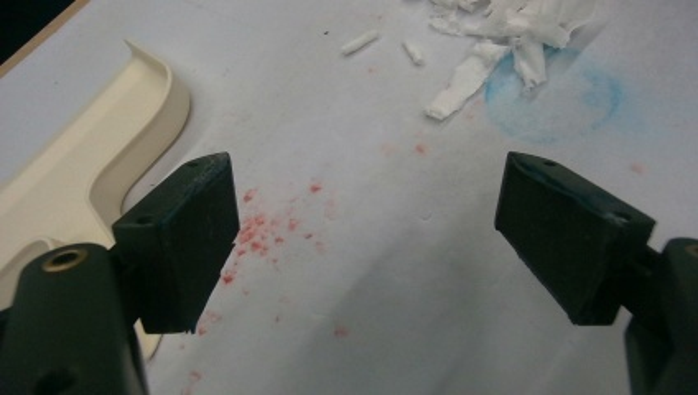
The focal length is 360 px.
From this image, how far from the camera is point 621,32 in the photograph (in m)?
0.138

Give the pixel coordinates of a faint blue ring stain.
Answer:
(558, 99)

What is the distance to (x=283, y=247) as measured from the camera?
14.2cm

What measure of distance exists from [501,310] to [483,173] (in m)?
0.048

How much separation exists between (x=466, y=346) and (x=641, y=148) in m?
0.087

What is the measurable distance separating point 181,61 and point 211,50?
0.88 inches

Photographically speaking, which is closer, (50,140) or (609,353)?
(609,353)

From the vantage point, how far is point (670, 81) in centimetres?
12.4

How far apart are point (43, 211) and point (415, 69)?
0.715 feet

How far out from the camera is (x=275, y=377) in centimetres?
12.0

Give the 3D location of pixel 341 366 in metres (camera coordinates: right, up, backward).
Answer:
(-0.003, -0.055, -0.115)

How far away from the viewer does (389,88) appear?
0.534 feet

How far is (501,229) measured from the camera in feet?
0.320

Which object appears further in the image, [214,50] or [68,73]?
[68,73]

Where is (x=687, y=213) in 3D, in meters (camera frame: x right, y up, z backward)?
(0.100, -0.004, -0.105)

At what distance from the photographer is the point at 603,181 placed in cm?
11.6

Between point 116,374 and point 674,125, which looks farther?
point 674,125

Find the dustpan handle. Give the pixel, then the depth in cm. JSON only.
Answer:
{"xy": [50, 198], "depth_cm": 20.5}

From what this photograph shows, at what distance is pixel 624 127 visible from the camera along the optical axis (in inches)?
4.79
